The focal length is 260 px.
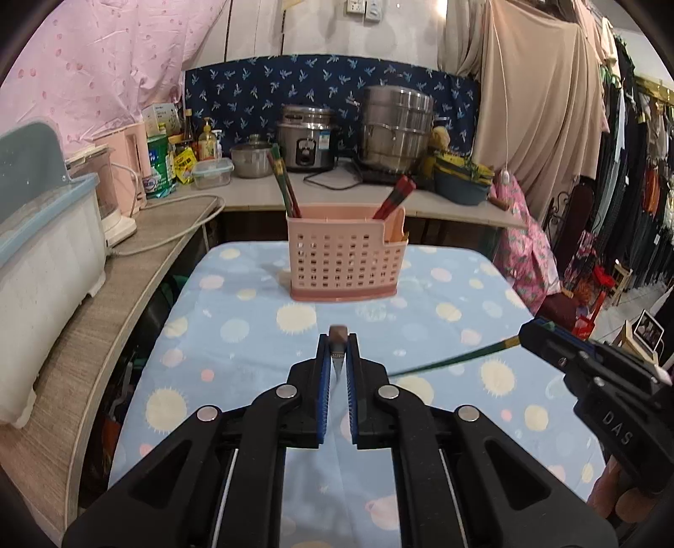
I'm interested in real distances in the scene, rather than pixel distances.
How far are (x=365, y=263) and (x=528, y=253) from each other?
0.90 m

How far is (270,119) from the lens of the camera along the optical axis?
40.67 inches

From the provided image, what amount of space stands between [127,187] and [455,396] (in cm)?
82.5

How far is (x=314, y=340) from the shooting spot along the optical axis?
1.184 feet

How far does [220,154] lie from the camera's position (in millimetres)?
996

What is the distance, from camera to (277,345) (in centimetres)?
34.8

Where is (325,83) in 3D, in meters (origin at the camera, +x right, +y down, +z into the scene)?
(-0.055, -0.851, 0.937)

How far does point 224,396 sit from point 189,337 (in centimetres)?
12.0

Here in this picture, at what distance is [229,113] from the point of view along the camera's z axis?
98.9 centimetres

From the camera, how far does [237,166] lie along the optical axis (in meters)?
0.83

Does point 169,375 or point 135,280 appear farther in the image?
point 135,280

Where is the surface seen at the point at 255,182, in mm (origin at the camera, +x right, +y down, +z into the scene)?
(-282, -311, 822)

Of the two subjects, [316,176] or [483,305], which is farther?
[316,176]

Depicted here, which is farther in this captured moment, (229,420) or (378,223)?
(378,223)

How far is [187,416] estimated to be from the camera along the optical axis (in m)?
0.24

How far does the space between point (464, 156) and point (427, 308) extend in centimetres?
100.2

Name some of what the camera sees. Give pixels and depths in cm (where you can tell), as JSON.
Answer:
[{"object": "green chopstick", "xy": [454, 361]}, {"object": "worktop", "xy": [236, 338], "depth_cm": 34.9}, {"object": "brown chopstick", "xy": [338, 335]}, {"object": "pink holder", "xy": [345, 262], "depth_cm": 39.3}]

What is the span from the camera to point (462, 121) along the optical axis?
3.232 ft
